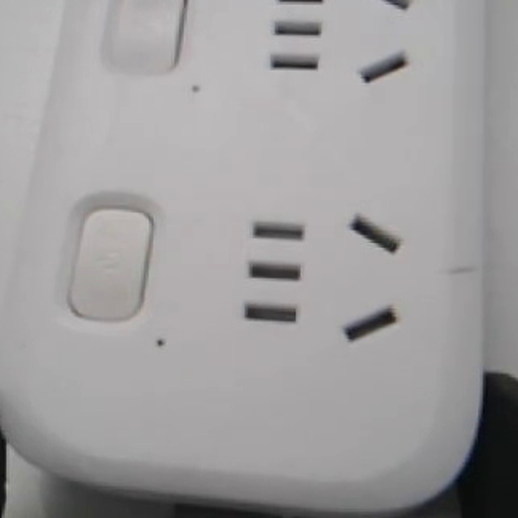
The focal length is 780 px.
the switch at (109,277) how wide
Round it. Answer: Approx. 1cm
Any idea how far the power strip at (240,325) is from the switch at (109,277)? Round it. Answer: Approx. 2cm
Can you tell how far the power strip is from the camera? Round it. Answer: Approx. 11cm
Camera-to-switch at (109,277) range? Round it. Answer: Approx. 12cm
